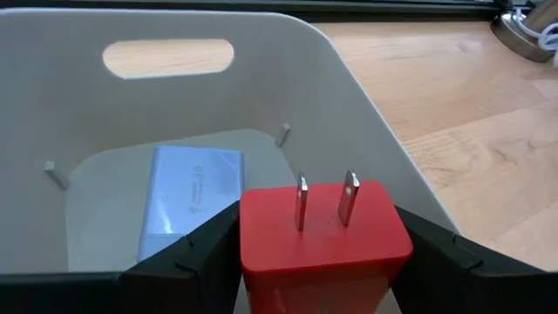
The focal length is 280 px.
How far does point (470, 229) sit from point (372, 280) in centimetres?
16.6

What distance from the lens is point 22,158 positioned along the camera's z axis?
11.6 centimetres

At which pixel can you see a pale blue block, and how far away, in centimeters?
(189, 196), 13.2 centimeters

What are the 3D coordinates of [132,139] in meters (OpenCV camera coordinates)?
(-0.087, -0.012, 0.164)

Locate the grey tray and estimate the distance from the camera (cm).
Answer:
(350,104), 13.4 cm

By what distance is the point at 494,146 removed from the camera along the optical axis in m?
0.263

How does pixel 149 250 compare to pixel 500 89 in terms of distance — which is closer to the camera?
pixel 149 250

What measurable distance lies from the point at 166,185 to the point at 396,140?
0.103 m

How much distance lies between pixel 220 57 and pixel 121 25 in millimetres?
125

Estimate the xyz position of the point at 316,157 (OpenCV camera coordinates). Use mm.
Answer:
(21, -2, 164)

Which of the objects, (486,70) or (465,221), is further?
(486,70)

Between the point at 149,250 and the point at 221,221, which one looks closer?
the point at 221,221

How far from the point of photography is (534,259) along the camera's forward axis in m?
0.202

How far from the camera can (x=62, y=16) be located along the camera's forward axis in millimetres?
104

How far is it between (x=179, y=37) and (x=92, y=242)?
106 mm

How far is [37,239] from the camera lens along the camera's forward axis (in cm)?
11.7

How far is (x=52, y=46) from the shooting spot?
0.109 metres

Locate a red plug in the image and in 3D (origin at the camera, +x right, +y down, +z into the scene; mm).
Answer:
(323, 240), at (11, 21, 75)

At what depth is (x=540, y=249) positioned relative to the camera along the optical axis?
8.19 inches

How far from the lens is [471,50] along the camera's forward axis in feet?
1.186
